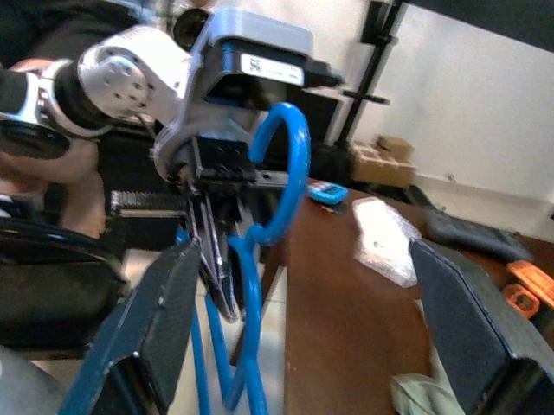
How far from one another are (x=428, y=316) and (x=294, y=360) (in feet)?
1.04

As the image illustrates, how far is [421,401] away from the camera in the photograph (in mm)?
345

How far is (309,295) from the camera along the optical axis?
484mm

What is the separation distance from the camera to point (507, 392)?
2.65 inches

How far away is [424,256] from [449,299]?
0.02m

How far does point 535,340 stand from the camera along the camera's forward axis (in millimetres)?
69

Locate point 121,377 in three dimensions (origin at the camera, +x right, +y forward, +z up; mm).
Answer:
(-29, 65, -33)

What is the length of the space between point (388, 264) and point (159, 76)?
1.542ft

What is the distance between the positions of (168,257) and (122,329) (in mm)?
26

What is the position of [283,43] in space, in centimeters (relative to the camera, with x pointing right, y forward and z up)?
(0.3, 17.3, 7.9)

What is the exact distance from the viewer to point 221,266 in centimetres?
18.2

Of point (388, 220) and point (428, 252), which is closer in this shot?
point (428, 252)

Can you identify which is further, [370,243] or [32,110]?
[370,243]

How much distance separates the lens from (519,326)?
71mm

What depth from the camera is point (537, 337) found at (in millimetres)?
70

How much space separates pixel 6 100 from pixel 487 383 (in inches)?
13.87

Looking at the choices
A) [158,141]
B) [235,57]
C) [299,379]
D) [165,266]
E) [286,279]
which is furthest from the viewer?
[286,279]

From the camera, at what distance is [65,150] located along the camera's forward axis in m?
0.33

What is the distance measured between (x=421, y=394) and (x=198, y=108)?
347 millimetres

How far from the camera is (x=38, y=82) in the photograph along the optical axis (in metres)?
0.29

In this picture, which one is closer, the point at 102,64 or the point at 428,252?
the point at 428,252

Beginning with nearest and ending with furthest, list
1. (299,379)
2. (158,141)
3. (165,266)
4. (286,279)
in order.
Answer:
(165,266), (158,141), (299,379), (286,279)

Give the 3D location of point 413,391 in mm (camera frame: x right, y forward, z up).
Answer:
(139, 356, -192)
